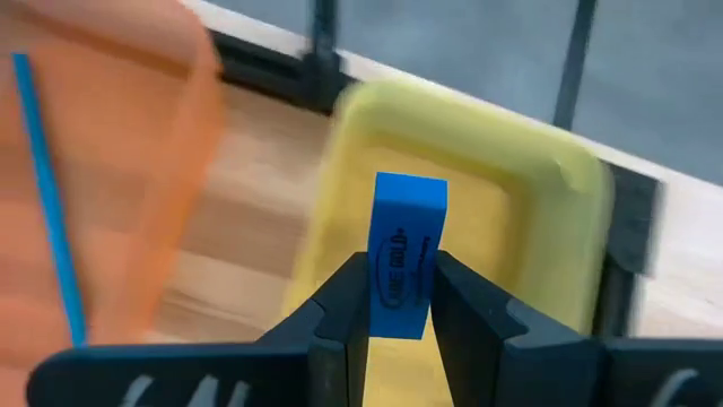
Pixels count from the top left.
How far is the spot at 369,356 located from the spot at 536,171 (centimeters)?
Around 14.1 centimeters, point to point.
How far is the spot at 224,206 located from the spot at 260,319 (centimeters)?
Around 6.6 centimeters, point to point.
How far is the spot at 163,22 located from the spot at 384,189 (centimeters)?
Around 14.2 centimeters, point to point.
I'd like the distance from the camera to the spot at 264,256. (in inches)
8.2 inches or so.
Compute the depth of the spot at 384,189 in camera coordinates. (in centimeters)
Looks like 9.3 centimeters.
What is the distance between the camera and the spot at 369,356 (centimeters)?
It's 21.1 centimeters away.
